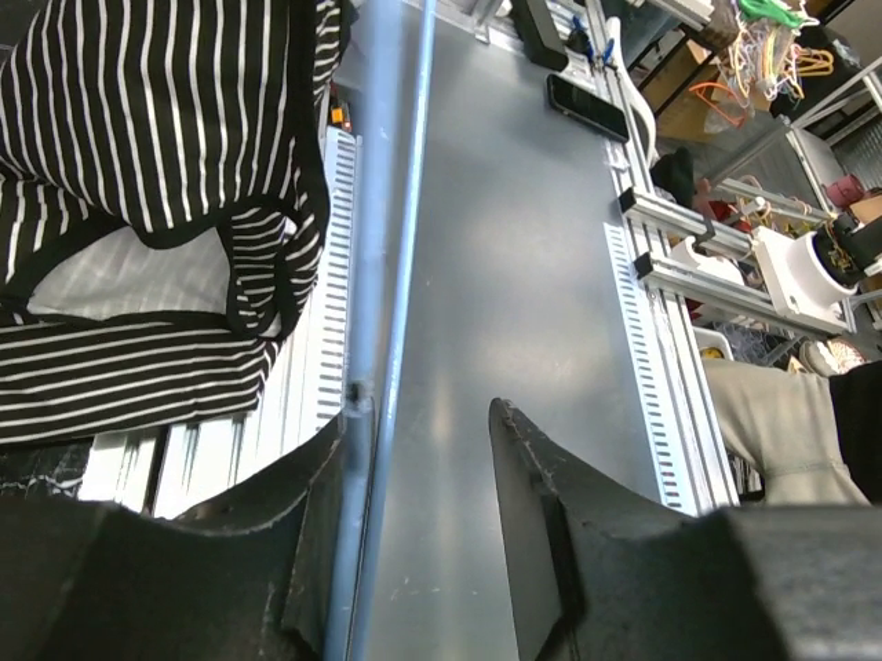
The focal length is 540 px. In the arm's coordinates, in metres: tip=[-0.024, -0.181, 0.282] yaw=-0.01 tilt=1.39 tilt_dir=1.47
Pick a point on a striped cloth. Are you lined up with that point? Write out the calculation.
Striped cloth: at (163, 192)
Spot straight below the gripper: (255, 536)
Error right in the image ~ -0.096 m
Error up in the image ~ 0.131 m
Image right, in the arm's axes = (cos(yaw), sin(yaw)) = (cos(-0.01), sin(-0.01)) = (1.000, -0.010)
Image up, in the arm's axes = (-sin(yaw), cos(yaw)) = (0.010, 1.000)
Move = error right * image right + error up * image up = -0.096 * (1.000, -0.010) + 0.131 * (0.010, 1.000) = (-0.095, 0.132) m
New position = tip + move = (-0.024, -0.181) + (-0.095, 0.132) = (-0.119, -0.049) m
Length of the move = sqrt((-0.095)**2 + 0.132**2) = 0.163 m
Lined up (within 0.02 m)? 0.163 >= 0.02, so no
